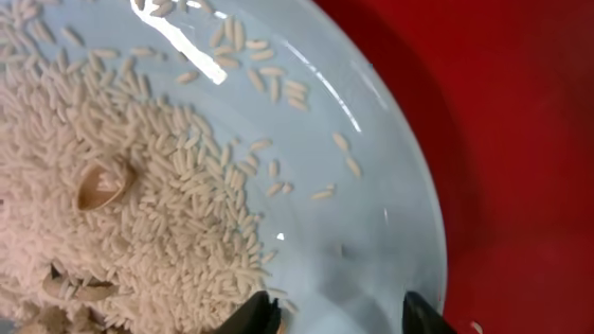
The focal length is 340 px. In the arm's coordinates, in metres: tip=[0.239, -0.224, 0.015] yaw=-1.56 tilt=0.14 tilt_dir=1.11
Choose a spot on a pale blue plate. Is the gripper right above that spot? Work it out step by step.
Pale blue plate: at (349, 208)
Spot straight below the gripper: (343, 273)
Error right in the picture ≈ 0.001 m
Error up in the picture ≈ 0.023 m
Picture right, in the arm's axes = (cos(yaw), sin(yaw)) = (cos(-1.56), sin(-1.56)) = (0.011, -1.000)
Picture up, in the arm's axes = (-sin(yaw), cos(yaw)) = (1.000, 0.011)
Move = error right × picture right + error up × picture up = 0.001 × (0.011, -1.000) + 0.023 × (1.000, 0.011) = (0.023, -0.001) m
Target = tip + move = (0.239, -0.224) + (0.023, -0.001) = (0.262, -0.225) m
Distance to move = √(0.023² + (-0.001)²) = 0.023 m
Lined up (within 0.02 m)? 0.023 ≥ 0.02, so no
